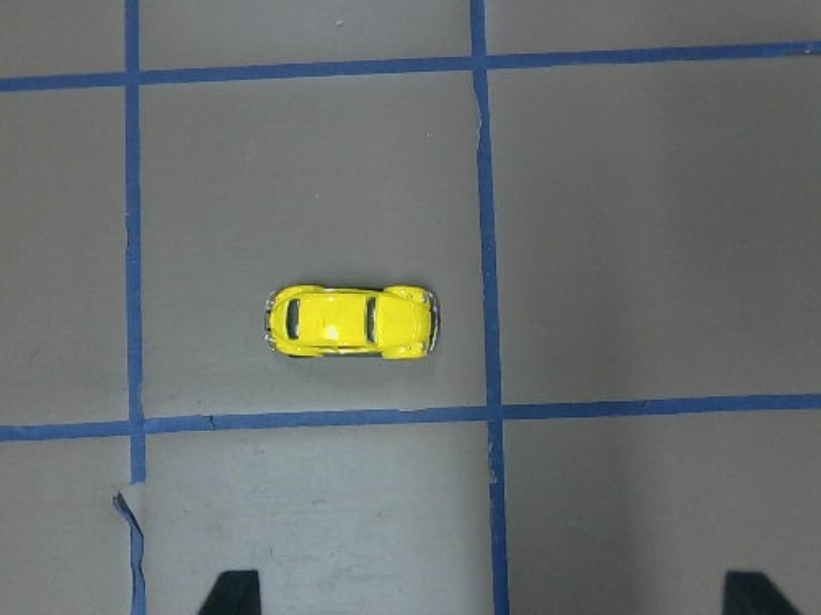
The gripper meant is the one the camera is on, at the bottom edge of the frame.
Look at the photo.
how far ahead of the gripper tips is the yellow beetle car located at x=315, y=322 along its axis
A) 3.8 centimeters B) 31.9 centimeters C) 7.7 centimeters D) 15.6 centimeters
B)
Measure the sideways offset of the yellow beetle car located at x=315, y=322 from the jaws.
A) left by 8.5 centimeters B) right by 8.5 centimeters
A)
